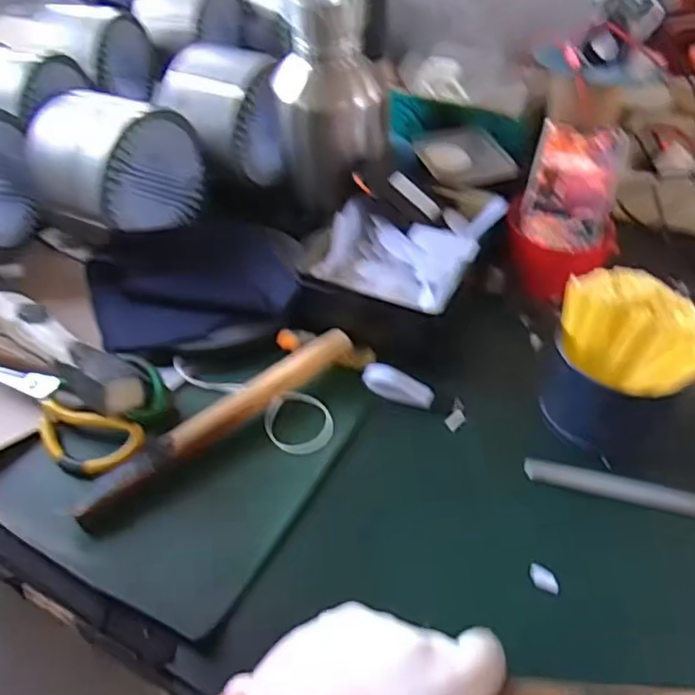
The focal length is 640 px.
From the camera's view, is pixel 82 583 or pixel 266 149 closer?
pixel 82 583

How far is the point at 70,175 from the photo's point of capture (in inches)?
25.35

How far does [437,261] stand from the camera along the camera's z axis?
617 mm

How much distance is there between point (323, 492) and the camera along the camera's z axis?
1.619 ft

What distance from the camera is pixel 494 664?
326 millimetres

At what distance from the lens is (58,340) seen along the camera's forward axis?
1.760 feet

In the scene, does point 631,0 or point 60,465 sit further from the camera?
point 631,0

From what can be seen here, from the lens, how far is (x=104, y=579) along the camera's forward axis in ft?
1.436

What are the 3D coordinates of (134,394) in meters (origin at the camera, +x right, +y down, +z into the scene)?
(-0.165, 0.036, 0.498)

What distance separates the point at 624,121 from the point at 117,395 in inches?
27.93

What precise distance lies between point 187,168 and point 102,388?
329 mm

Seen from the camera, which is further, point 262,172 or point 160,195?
point 262,172

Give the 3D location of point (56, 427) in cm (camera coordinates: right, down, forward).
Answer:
(-24.4, 6.7, 53.8)

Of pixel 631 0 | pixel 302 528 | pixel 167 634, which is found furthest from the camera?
pixel 631 0

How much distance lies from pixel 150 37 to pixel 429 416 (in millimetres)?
776

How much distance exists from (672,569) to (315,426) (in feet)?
0.917

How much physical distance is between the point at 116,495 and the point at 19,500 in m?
0.081

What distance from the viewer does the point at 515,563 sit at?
0.448 m

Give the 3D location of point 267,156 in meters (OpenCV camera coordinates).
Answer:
(-0.095, -0.227, 0.764)

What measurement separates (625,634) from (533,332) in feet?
0.931

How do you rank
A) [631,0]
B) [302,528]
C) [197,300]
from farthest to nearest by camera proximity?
[631,0] → [197,300] → [302,528]

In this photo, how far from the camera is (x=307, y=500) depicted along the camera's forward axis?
1.598ft

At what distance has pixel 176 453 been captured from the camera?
0.497 m
